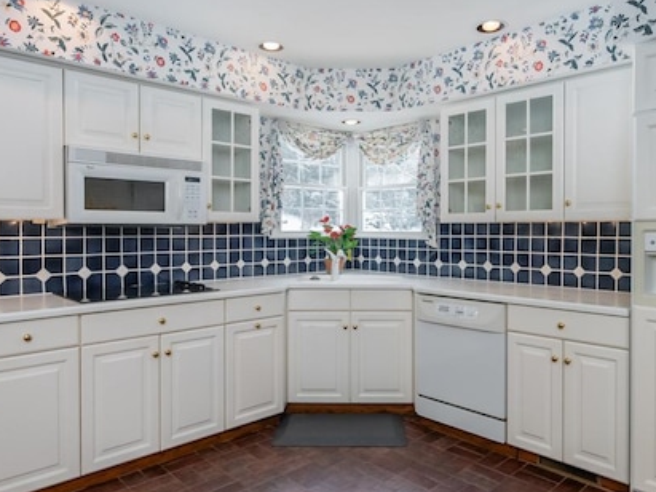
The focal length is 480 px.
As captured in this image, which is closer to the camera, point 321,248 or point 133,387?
point 133,387

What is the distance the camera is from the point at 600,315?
2294 mm

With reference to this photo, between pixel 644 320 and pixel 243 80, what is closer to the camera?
pixel 644 320

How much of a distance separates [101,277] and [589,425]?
288 cm

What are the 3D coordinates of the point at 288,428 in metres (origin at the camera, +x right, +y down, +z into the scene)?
(-0.25, 1.18, 3.14)

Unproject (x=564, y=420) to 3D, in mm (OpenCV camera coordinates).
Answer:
(1244, 916, 2444)

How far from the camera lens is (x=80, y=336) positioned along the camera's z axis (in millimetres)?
2476

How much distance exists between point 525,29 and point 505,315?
1731 millimetres

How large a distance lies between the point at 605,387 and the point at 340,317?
1652mm

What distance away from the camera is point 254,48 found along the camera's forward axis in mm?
3323

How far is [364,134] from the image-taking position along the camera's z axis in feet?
13.9

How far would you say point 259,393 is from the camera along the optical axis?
3159 millimetres

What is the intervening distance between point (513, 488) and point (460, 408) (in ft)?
2.05

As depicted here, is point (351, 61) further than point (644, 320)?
Yes

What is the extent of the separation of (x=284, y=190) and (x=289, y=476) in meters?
2.29

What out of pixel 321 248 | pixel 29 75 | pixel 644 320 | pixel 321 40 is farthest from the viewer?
pixel 321 248

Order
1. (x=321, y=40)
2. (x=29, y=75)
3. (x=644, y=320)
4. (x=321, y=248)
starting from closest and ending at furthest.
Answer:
(x=644, y=320) < (x=29, y=75) < (x=321, y=40) < (x=321, y=248)

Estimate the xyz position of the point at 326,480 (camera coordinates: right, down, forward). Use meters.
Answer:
(0.00, 1.21, 2.50)

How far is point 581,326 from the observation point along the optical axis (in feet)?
7.76

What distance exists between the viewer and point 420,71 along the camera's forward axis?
136 inches

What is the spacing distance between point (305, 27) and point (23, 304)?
2.16m

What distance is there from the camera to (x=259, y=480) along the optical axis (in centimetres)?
253

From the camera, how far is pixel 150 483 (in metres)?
2.56
